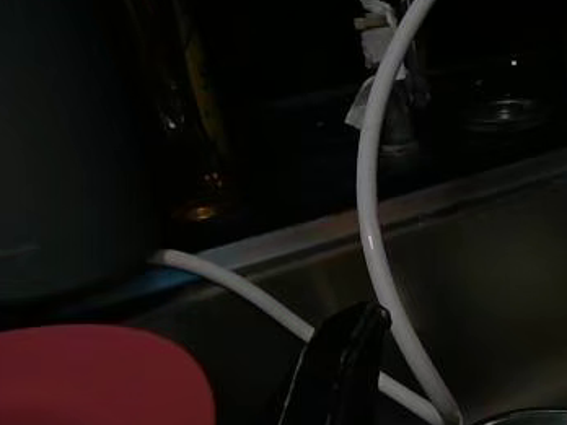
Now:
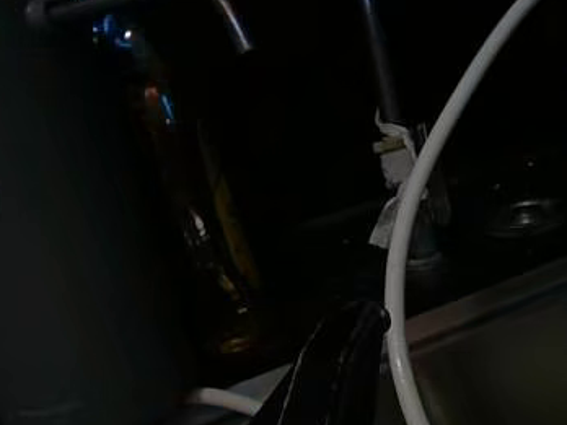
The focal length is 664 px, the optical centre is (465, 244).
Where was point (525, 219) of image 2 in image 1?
[504, 114]
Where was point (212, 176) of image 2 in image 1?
[183, 33]
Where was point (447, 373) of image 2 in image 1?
[415, 258]
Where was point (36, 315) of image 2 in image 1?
out of view
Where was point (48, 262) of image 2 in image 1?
[4, 97]
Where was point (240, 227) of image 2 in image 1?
[211, 90]
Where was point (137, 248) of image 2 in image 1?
[101, 96]
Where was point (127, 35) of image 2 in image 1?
out of view
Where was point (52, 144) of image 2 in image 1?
out of view
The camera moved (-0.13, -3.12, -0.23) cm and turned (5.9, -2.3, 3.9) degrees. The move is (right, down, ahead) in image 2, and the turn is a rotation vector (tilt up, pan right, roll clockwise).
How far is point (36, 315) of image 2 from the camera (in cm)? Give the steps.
Same point in image 1: out of view, so can't triangulate
Estimated depth ≈ 32.5 cm
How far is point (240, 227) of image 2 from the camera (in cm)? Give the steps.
Same point in image 1: (211, 90)
Lens distortion: small
Corrected for the turn = (211, 90) rotated by (-5.9, 2.3, -3.9) degrees = (238, 178)
Disparity in y = 178 − 227 = -49 px
Pixels from centre = 178 − 244 = -66 px
Depth = (focal length × move down − pixels from centre × move ahead) / disparity = (664 × (-3.12) − (-66) × (-0.23)) / (-49) = (-2071.68 − 15.18) / (-49) = -2086.86 / (-49) = 42.6 cm
